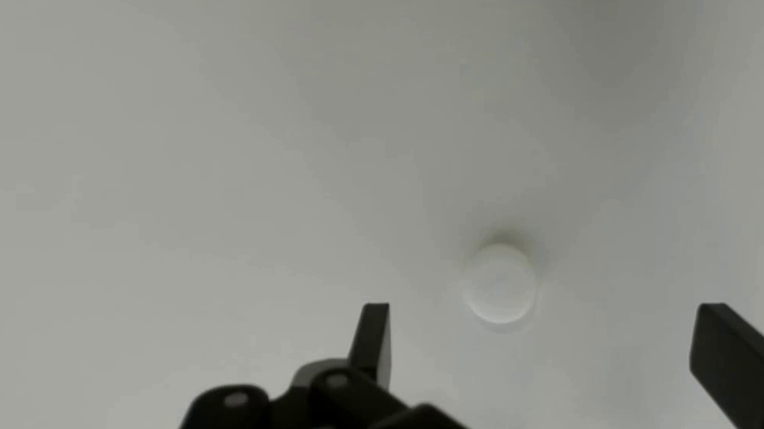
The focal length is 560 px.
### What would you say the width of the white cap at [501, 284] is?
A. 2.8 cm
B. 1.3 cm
A. 2.8 cm

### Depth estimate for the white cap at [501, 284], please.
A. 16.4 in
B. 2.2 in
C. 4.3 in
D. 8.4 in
D. 8.4 in

